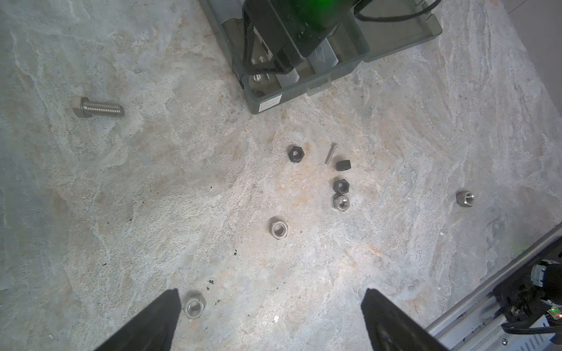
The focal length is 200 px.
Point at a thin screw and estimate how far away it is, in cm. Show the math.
Pixel: (334, 145)
Opposite edges: (325, 164), (335, 143)
Size in pixels = sqrt((335 - 325)**2 + (164 - 143)**2) = 23 px
Actual size ~ 3.7 cm
Distance = focal length * actual size / size in pixels = 200 * 3.7 / 23 = 32.2 cm
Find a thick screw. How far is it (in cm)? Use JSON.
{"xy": [85, 107], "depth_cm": 24.3}
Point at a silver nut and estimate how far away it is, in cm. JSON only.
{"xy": [465, 196], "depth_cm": 34.4}
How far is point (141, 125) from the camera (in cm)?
26.8
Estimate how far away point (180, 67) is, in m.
0.286
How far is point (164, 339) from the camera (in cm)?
8.0
